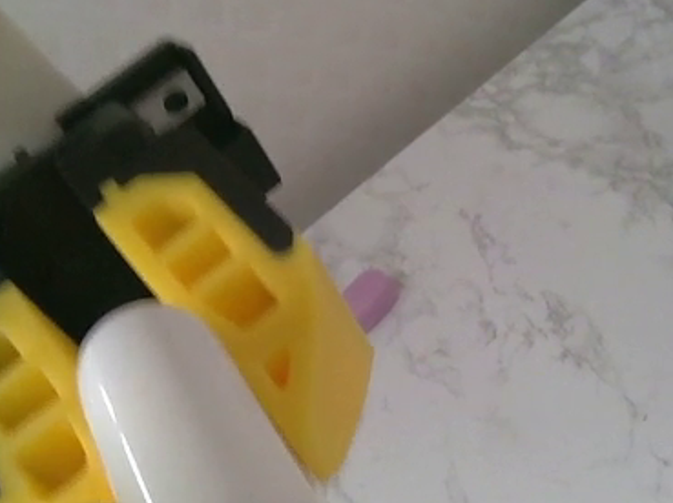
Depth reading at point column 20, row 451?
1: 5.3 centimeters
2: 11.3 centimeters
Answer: 2: 11.3 centimeters
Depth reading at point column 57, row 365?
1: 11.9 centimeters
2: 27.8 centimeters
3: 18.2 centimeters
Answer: 1: 11.9 centimeters
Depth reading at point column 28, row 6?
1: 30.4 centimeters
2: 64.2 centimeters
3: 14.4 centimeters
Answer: 2: 64.2 centimeters
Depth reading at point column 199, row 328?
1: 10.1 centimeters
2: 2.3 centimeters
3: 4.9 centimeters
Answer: 1: 10.1 centimeters
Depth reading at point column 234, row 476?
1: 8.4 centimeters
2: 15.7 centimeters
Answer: 1: 8.4 centimeters
